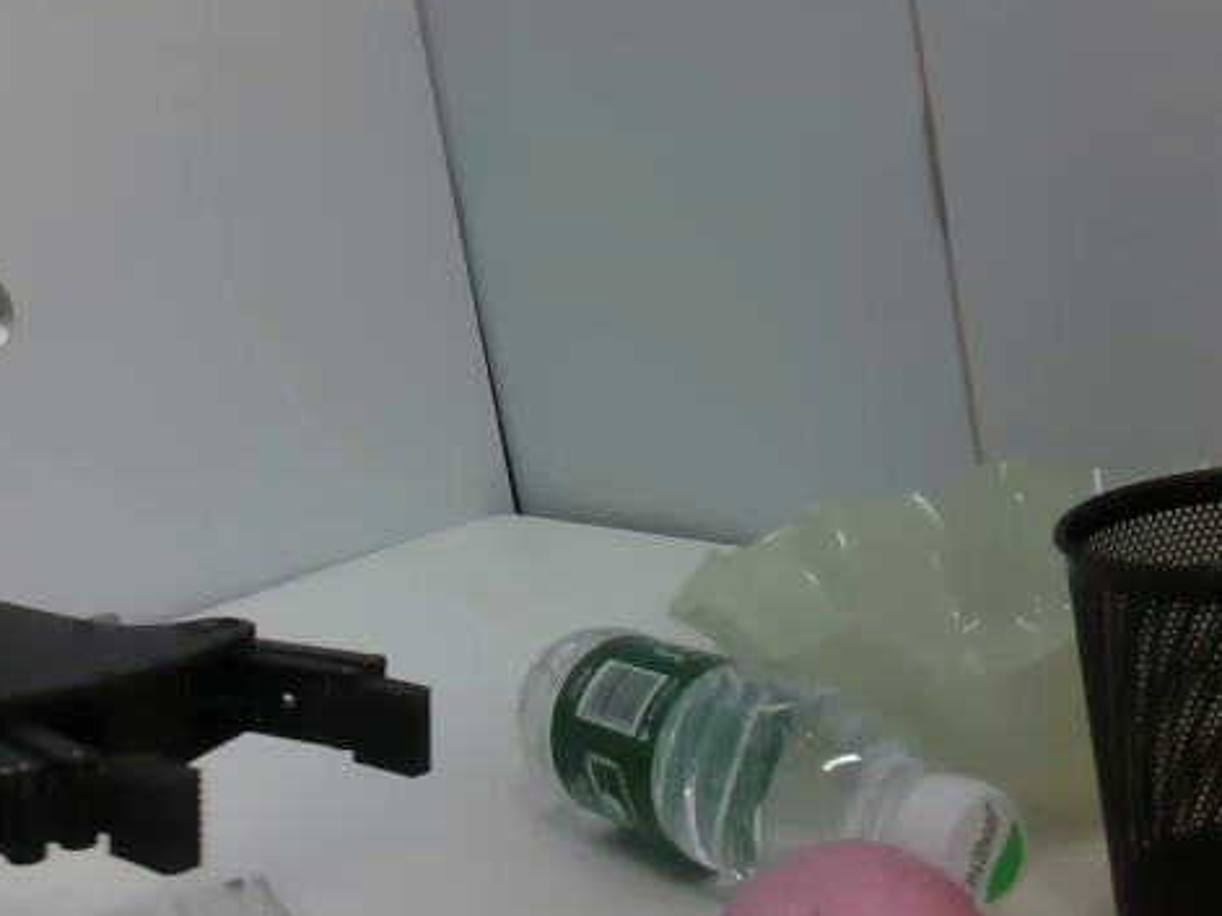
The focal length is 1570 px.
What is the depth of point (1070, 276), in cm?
60.5
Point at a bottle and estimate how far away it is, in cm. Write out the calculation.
Pixel: (738, 764)
Edges: (734, 879), (805, 684)
Size in pixels = sqrt((805 - 734)**2 + (879 - 684)**2) = 208 px
Real size ~ 5.7 cm
Distance from the camera = focal length * real size / size in pixels = 1570 * 5.7 / 208 = 43.0 cm
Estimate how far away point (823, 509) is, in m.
0.622
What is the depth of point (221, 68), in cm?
90.3
